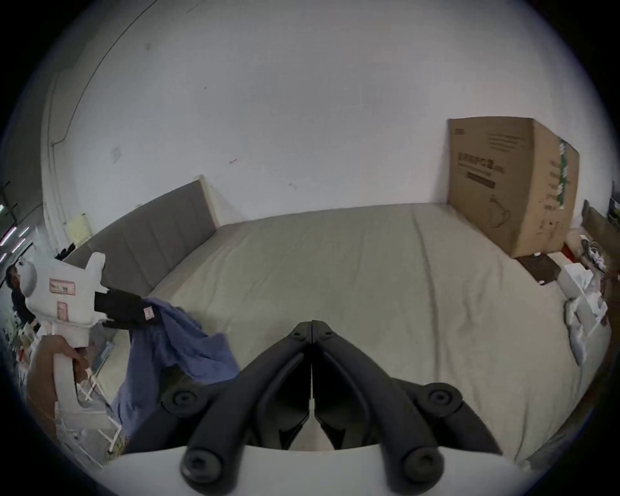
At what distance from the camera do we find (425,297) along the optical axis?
383 mm

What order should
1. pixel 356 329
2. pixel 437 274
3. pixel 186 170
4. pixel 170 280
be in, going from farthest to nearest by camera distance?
pixel 186 170 → pixel 170 280 → pixel 437 274 → pixel 356 329

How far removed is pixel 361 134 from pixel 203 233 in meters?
1.07

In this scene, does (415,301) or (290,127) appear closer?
(415,301)

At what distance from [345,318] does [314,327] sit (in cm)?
32.5

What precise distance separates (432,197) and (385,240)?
57.7 centimetres

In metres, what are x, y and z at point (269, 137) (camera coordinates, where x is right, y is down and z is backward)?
(-0.221, -0.606, -0.874)

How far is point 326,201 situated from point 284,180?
269 millimetres

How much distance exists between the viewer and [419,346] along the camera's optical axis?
11.27 inches

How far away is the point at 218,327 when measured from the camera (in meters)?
0.42

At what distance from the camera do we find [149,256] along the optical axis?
0.63m

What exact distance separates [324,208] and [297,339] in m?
1.00

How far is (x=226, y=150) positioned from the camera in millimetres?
933

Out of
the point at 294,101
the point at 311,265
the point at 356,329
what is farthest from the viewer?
the point at 294,101

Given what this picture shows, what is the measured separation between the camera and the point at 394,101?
670 millimetres

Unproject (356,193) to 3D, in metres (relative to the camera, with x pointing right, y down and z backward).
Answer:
(0.259, -0.307, -0.973)

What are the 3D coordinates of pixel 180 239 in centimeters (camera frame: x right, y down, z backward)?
(-69.9, -4.8, -82.9)

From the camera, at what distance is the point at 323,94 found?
71.3cm

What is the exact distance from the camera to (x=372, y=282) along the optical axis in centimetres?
47.2

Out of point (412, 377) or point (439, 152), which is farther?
point (439, 152)

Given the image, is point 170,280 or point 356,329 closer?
point 356,329

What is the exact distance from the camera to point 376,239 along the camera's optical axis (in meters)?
0.66

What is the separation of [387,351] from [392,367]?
0.04 metres
